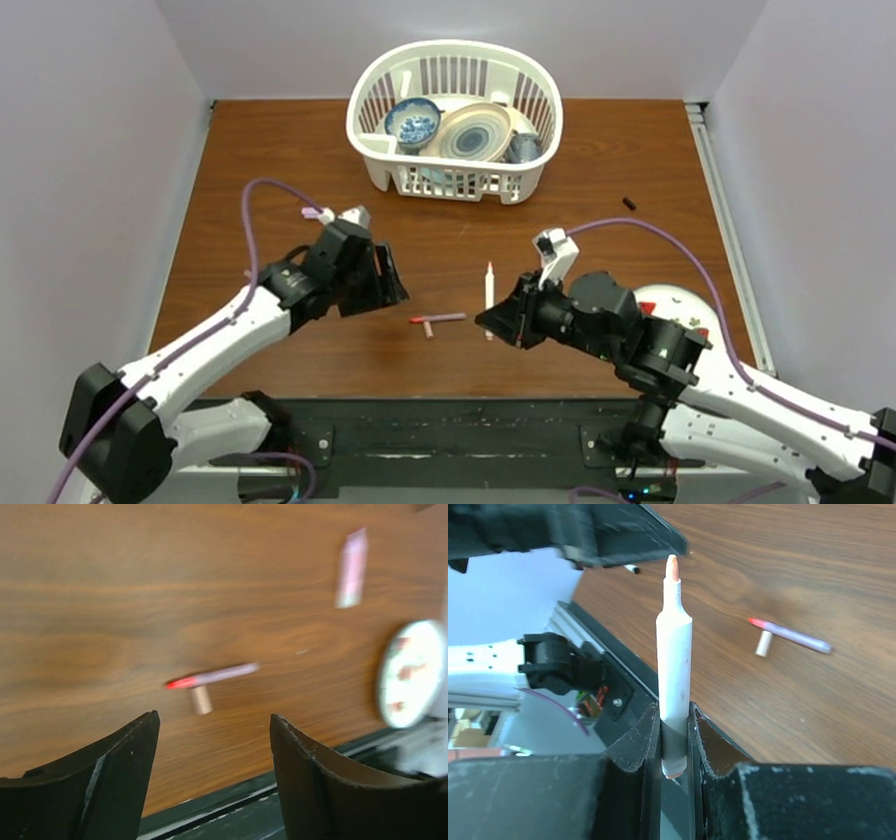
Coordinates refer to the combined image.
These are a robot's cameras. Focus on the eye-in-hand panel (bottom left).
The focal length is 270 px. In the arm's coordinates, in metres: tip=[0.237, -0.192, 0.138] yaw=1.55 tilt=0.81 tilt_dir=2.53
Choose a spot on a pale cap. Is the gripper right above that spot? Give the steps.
Pale cap: at (200, 701)
Where the gripper would land: (148, 675)
Offset right in the picture ≈ 0.052 m
Offset up in the picture ≈ -0.031 m
Picture right, in the arm's axes = (cos(yaw), sin(yaw)) = (cos(1.55), sin(1.55)) = (0.021, 1.000)
Picture up, in the arm's axes = (-sin(yaw), cos(yaw)) = (-1.000, 0.021)
Move = offset right × picture right + offset up × picture up = 0.052 × (0.021, 1.000) + (-0.031) × (-1.000, 0.021) = (0.032, 0.051) m
Goal = tip + move = (0.237, -0.192) + (0.032, 0.051) = (0.269, -0.141) m
Distance to move = √(0.032² + 0.051²) = 0.060 m
Lined up (within 0.02 m)? 0.060 ≥ 0.02, so no
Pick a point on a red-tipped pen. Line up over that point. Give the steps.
Red-tipped pen: at (213, 675)
Where the gripper would land: (148, 675)
Offset right in the picture ≈ 0.067 m
Offset up in the picture ≈ -0.006 m
Picture right, in the arm's axes = (cos(yaw), sin(yaw)) = (cos(1.55), sin(1.55)) = (0.021, 1.000)
Picture up, in the arm's axes = (-sin(yaw), cos(yaw)) = (-1.000, 0.021)
Move = offset right × picture right + offset up × picture up = 0.067 × (0.021, 1.000) + (-0.006) × (-1.000, 0.021) = (0.007, 0.067) m
Goal = tip + move = (0.237, -0.192) + (0.007, 0.067) = (0.244, -0.125) m
Distance to move = √(0.007² + 0.067²) = 0.067 m
Lined up before the move (within 0.02 m)? 0.067 ≥ 0.02, so no
